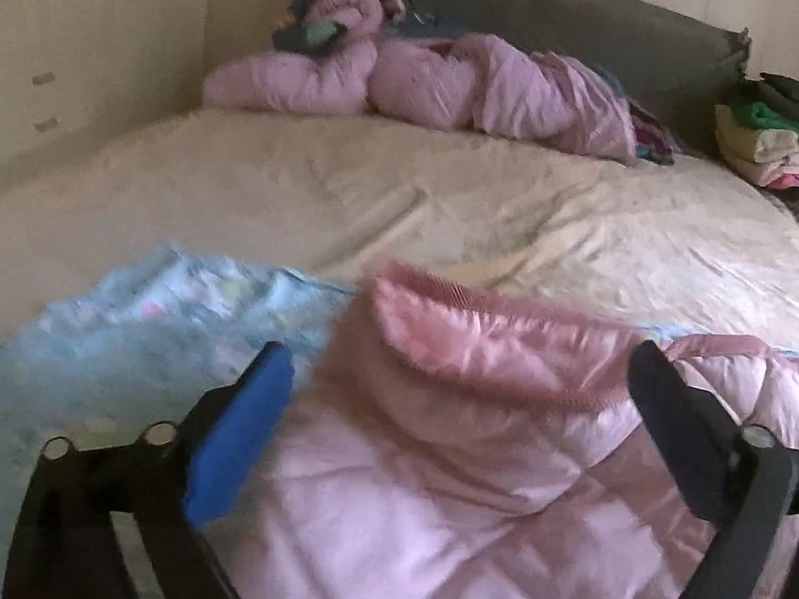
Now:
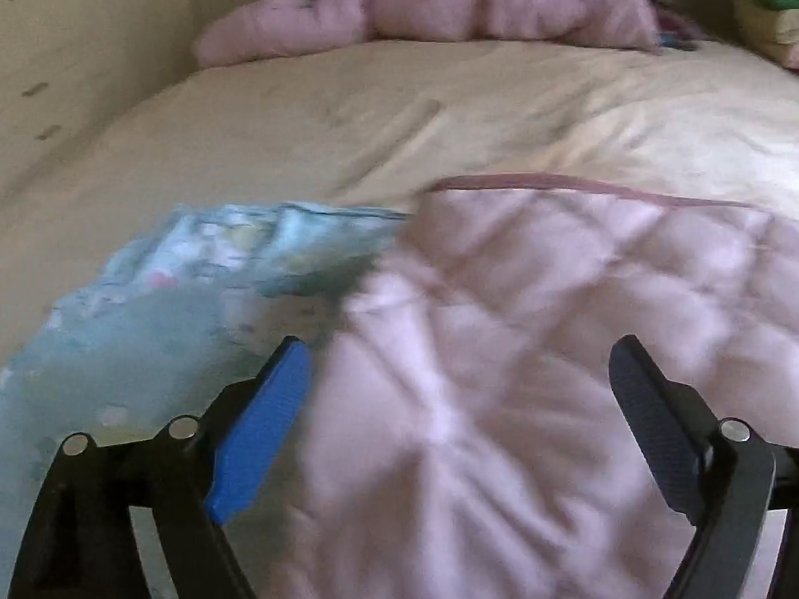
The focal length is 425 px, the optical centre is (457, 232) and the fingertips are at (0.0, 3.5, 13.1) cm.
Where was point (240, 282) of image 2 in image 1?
[229, 330]
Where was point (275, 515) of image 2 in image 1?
[246, 531]
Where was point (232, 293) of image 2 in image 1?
[221, 339]
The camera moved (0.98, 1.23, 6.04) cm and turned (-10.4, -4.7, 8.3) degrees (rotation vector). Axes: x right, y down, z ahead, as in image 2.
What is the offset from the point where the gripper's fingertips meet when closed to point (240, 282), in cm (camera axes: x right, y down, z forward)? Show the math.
In image 1: (229, 330)
Lens distortion: too large to triangulate
Depth ≈ 32.7 cm
Right of the camera ≈ -18.5 cm
Down from the camera ≈ 4.3 cm
Offset = (right, down, depth) − fingertips = (-18.5, 4.3, 32.7) − (0.0, 3.5, 13.1) = (-18.5, 0.8, 19.6) cm
Between the fingers? no
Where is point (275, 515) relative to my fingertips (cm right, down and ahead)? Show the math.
In image 1: (246, 531)
Lens distortion: too large to triangulate
Depth ≈ 18.1 cm
Right of the camera ≈ -10.1 cm
Down from the camera ≈ 15.8 cm
Offset = (right, down, depth) − fingertips = (-10.1, 15.8, 18.1) − (0.0, 3.5, 13.1) = (-10.1, 12.3, 5.0) cm
Between the fingers? no
